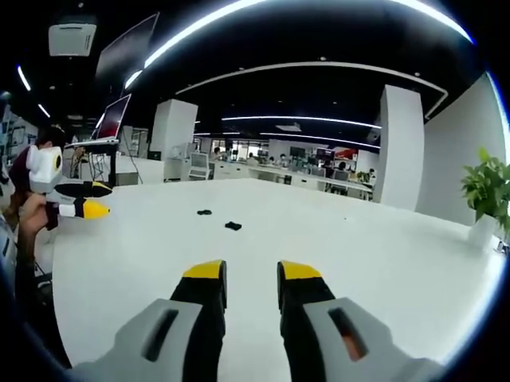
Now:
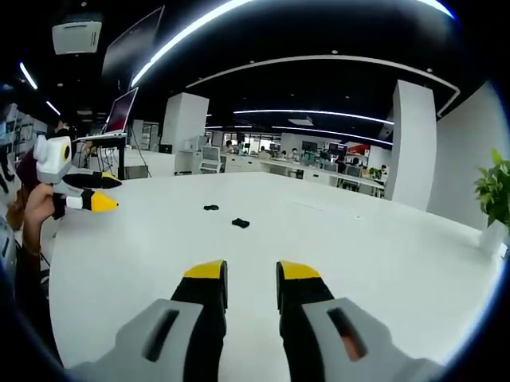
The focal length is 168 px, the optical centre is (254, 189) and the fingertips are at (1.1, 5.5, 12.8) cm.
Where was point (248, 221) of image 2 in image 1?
[240, 223]
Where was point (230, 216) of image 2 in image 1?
[223, 220]
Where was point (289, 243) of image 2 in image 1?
[283, 244]
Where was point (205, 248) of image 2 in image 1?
[199, 250]
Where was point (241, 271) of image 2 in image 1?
[237, 270]
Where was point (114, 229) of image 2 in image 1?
[107, 235]
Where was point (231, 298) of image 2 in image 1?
[229, 298]
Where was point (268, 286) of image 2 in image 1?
[268, 286]
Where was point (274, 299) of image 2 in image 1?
[275, 299]
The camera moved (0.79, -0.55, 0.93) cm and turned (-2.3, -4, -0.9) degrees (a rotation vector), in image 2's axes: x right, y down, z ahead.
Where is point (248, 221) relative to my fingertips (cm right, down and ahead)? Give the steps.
In image 1: (240, 223)
Lens distortion: small
Corrected for the turn = (240, 223) rotated by (2.3, 4, 0.9) degrees = (251, 216)
Parallax in y = 216 − 221 = -5 px, too small to triangulate
Estimated depth ≈ 33.7 cm
Right of the camera = (x − centre x) × depth / focal length = (248 − 254) × 33.7 / 168 = -1.2 cm
Down from the camera = (y − centre y) × depth / focal length = (221 − 189) × 33.7 / 168 = 6.4 cm
Offset = (right, down, depth) − fingertips = (-1.2, 6.4, 33.7) − (1.1, 5.5, 12.8) = (-2.3, 0.9, 20.9) cm
Between the fingers? no
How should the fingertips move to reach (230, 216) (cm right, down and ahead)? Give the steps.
In image 1: (223, 220)
Lens distortion: small
Corrected for the turn = (223, 220) rotated by (2.3, 4, 0.9) degrees = (235, 212)
Parallax in x = 235 − 230 = 5 px, too small to triangulate
Estimated depth ≈ 34.7 cm
Right of the camera ≈ -5.0 cm
Down from the camera ≈ 5.8 cm
Offset = (right, down, depth) − fingertips = (-5.0, 5.8, 34.7) − (1.1, 5.5, 12.8) = (-6.1, 0.3, 21.9) cm
Between the fingers? no
